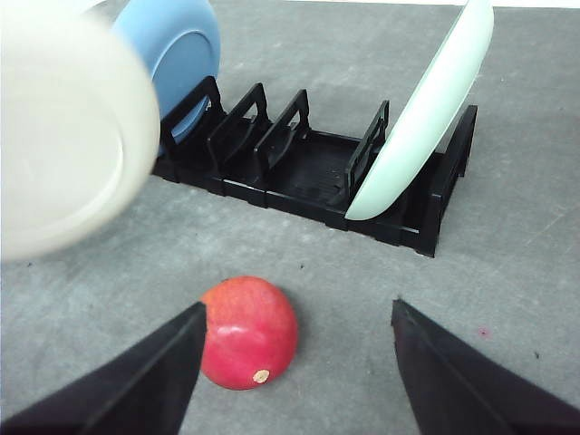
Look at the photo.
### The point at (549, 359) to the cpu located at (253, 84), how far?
not visible

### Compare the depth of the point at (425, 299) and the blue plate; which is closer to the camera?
the point at (425, 299)

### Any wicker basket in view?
nope

